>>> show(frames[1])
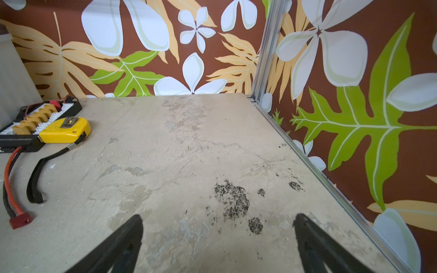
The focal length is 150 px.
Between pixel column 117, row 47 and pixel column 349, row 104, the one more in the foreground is pixel column 349, row 104.
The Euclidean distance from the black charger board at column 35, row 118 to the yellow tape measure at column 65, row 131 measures 7.6 cm.
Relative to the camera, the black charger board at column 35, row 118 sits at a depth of 27.8 cm.
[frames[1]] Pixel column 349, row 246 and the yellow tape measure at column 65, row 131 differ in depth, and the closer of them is pixel column 349, row 246.
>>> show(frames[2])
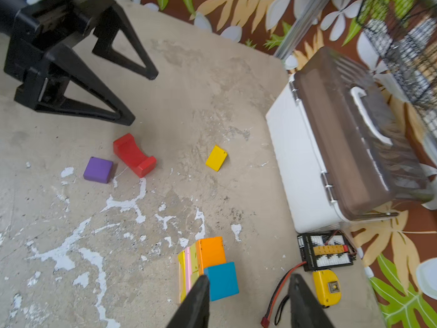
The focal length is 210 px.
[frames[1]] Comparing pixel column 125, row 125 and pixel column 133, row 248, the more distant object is pixel column 125, row 125.
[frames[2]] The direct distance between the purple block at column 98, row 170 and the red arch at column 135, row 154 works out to 5.6 cm.
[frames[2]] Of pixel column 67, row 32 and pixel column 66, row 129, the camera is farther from pixel column 66, row 129.
